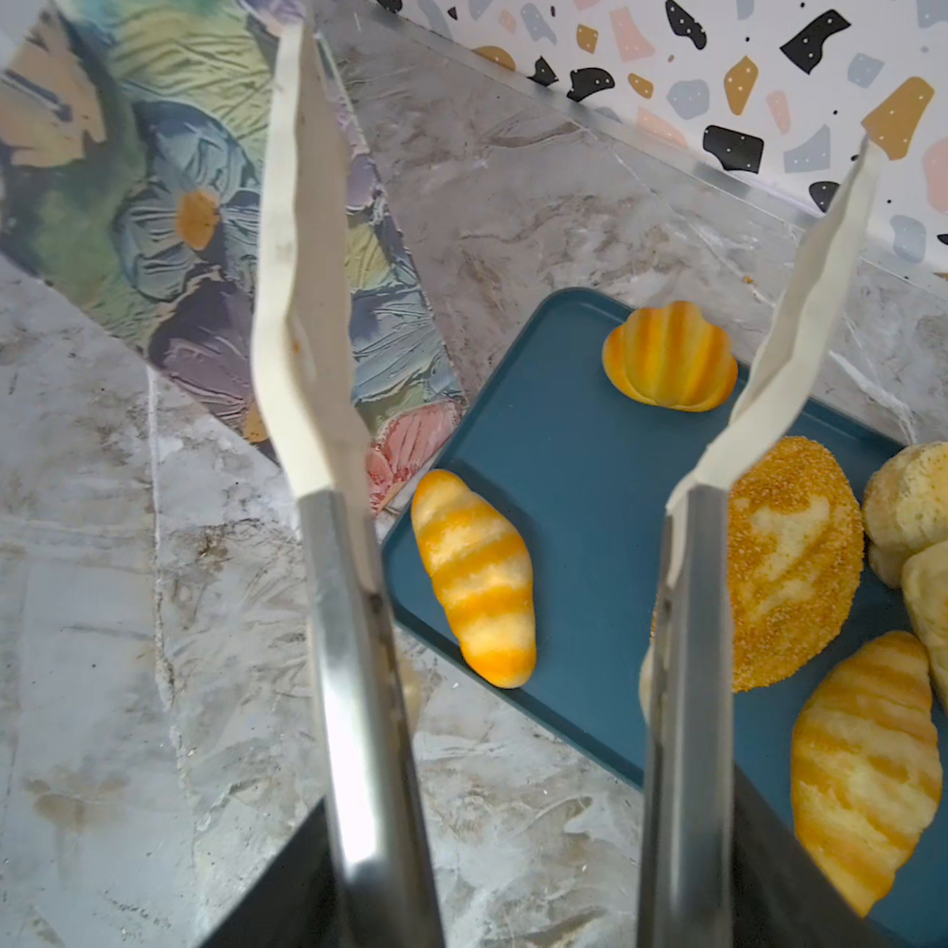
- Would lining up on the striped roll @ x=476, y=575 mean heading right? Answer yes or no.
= no
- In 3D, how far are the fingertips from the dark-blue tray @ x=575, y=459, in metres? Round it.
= 0.28
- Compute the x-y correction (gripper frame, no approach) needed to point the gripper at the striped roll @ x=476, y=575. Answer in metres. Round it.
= left 0.03 and down 0.10
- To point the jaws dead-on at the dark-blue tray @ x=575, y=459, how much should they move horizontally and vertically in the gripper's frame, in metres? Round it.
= right 0.03 and down 0.07
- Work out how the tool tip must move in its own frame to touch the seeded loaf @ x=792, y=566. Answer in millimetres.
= right 138, down 85 and forward 170
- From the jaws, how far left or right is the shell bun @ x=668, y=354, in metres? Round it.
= right 0.09
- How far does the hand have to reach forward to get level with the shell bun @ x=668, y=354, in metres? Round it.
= 0.28
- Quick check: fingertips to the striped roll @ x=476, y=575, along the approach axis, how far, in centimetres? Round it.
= 19
